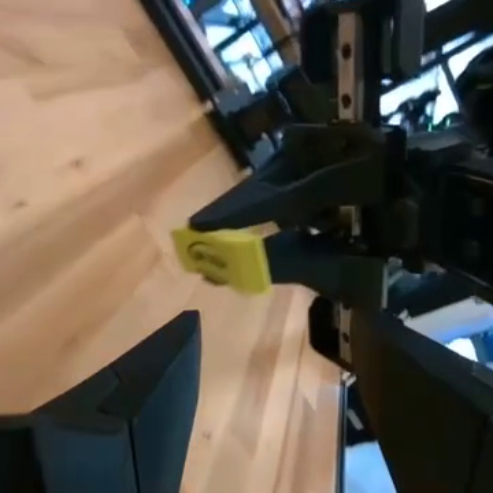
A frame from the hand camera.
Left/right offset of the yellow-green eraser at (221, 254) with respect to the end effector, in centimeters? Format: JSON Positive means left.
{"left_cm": 1.5}
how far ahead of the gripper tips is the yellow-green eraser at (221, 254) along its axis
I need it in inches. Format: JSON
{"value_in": 2.4}
